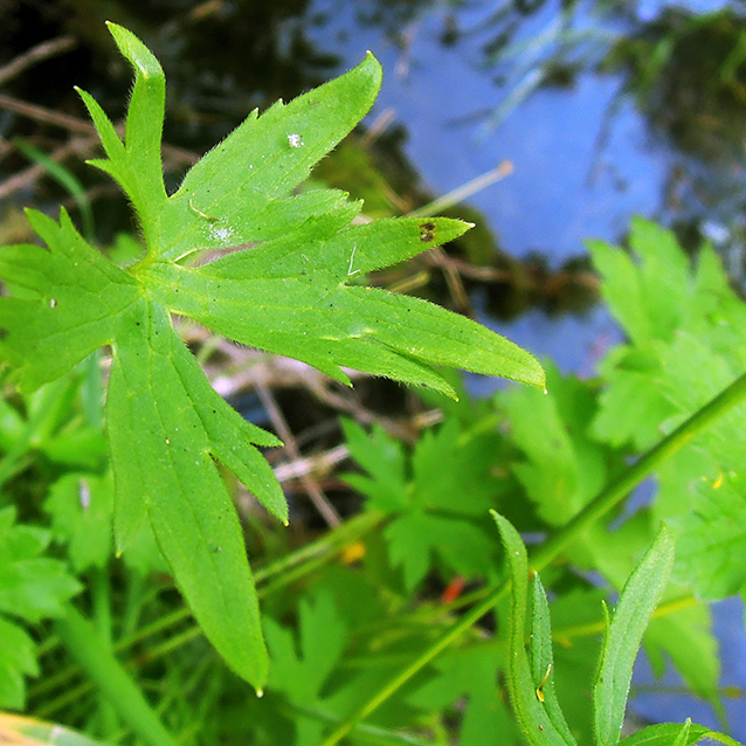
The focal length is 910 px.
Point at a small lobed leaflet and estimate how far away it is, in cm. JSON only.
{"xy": [234, 299], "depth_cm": 10.8}
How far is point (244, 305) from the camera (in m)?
0.11
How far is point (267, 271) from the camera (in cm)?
10.8
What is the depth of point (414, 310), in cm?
10.7
